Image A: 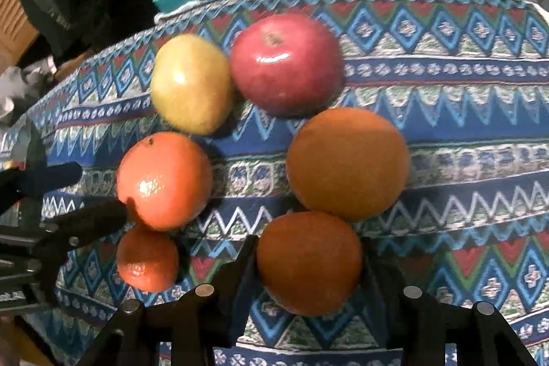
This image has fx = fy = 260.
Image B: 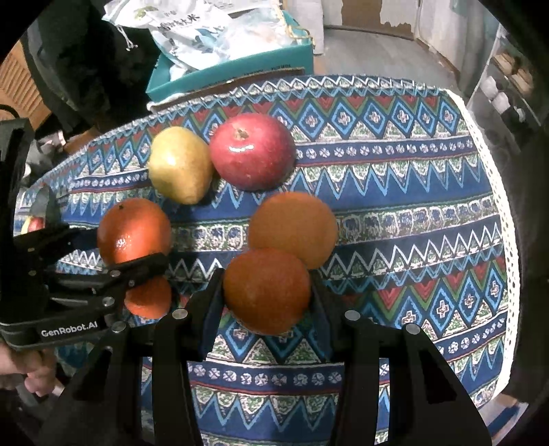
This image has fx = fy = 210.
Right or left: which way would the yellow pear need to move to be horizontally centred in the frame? right
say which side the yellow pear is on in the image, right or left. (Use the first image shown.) left
